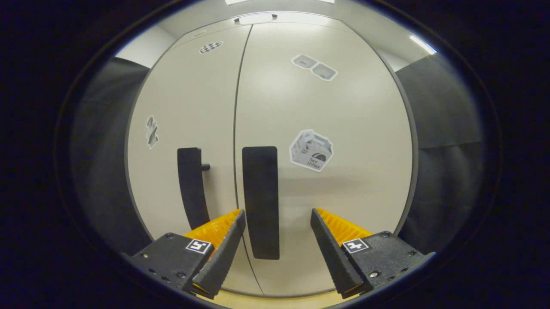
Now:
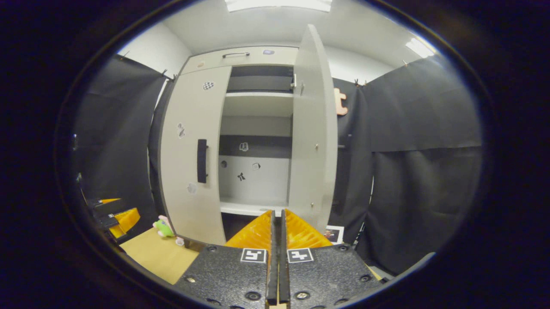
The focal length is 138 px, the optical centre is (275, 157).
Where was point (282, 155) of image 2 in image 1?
hidden
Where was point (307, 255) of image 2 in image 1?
on the gripper
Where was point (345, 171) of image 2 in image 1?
hidden
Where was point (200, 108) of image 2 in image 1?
[190, 79]
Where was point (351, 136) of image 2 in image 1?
hidden
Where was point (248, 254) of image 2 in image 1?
on the gripper
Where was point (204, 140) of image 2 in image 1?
[193, 151]
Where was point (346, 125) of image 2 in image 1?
hidden
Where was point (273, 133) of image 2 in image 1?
hidden
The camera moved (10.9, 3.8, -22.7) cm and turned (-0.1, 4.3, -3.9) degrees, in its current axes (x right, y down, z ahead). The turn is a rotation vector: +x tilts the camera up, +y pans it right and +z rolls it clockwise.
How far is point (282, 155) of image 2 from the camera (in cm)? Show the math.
Same point in image 1: hidden, so can't triangulate
Depth ≈ 61.5 cm
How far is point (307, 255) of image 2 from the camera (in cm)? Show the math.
Same point in image 1: it moves with the camera, so can't triangulate
Depth ≈ 5.7 cm
